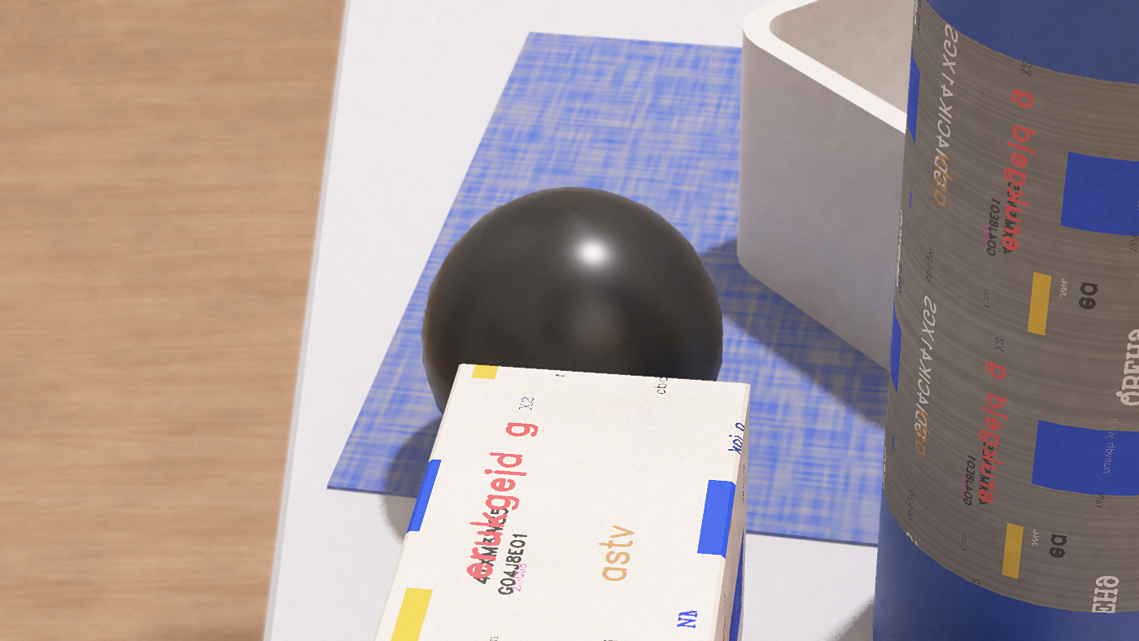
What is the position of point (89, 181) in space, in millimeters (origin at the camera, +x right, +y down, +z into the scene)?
(-385, -111, 1959)

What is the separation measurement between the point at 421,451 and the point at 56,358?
4.056ft

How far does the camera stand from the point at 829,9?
0.61m

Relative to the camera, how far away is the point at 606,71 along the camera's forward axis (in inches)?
28.13

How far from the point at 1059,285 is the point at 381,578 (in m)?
0.18

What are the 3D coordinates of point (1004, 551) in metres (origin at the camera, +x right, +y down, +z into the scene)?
(0.080, 0.042, 0.450)

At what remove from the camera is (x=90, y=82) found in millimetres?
2099

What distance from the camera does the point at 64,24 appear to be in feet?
7.19

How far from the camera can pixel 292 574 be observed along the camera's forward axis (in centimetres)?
52.8

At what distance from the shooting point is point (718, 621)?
42.4 centimetres

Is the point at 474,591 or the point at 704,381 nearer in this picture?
the point at 474,591

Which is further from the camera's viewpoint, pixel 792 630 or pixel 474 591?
pixel 792 630

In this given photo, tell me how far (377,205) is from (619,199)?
0.14 metres

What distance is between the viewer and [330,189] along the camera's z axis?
26.08 inches

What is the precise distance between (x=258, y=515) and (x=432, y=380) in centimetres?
108.8

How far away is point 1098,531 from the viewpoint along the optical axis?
0.44m

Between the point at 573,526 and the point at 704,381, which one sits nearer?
the point at 573,526

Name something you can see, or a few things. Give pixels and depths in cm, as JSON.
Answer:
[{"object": "ball", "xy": [572, 294], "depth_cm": 50.8}]
